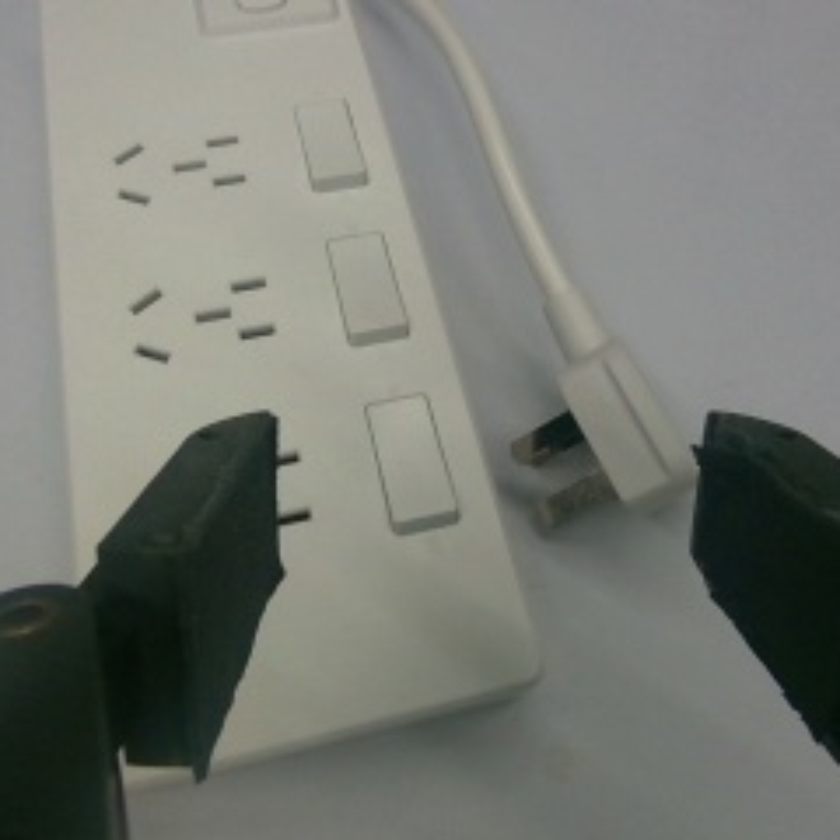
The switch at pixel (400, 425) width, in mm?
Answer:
13 millimetres
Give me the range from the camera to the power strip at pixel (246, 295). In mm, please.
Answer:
173 millimetres
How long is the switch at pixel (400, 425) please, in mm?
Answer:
28 millimetres
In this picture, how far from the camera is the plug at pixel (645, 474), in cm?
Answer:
15.3 centimetres
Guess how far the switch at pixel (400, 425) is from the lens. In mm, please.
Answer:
161 millimetres
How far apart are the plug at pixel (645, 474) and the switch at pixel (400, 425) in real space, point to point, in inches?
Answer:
2.0 inches
